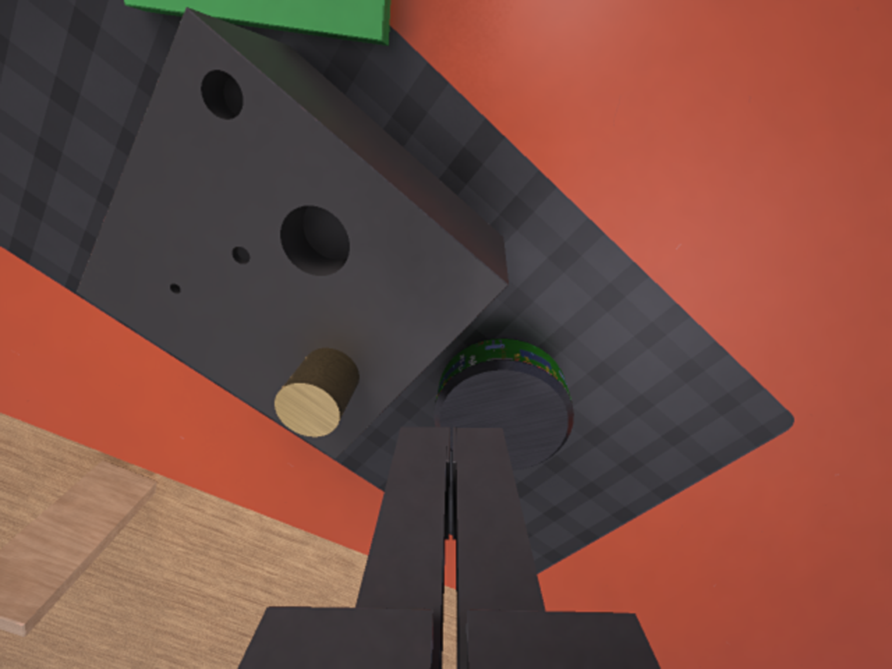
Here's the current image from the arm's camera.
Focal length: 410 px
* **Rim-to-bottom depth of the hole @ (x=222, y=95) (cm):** 1.4
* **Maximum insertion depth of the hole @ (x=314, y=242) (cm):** 2.2
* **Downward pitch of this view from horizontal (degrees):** 62
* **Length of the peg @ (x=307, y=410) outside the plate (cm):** 2.8
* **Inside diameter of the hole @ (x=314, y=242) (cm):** 2.8
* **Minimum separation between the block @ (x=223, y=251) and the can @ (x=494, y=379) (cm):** 2.8
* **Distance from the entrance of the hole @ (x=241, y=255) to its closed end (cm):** 0.4
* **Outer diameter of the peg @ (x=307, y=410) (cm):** 2.7
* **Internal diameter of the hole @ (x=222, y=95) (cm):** 1.5
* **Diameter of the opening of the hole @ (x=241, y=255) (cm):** 0.8
